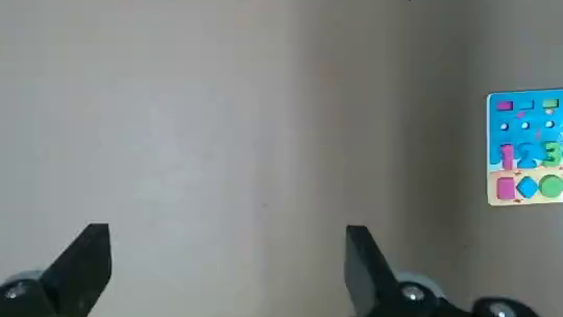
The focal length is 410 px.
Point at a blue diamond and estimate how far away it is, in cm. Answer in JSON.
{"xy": [527, 188], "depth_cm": 62.4}
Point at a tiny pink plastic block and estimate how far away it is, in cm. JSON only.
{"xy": [506, 183], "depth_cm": 62.4}
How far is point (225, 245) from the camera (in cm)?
64.5
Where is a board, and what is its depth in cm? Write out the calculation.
Position in the image: (534, 125)
Endpoints: (535, 90), (535, 203)
Size in the image = 203 − 90 = 113 px
Actual size ≈ 17.8 cm
Distance = focal length × actual size / size in the image = 410 × 17.8 / 113 = 64.6 cm
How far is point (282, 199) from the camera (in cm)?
63.6
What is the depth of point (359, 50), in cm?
61.3
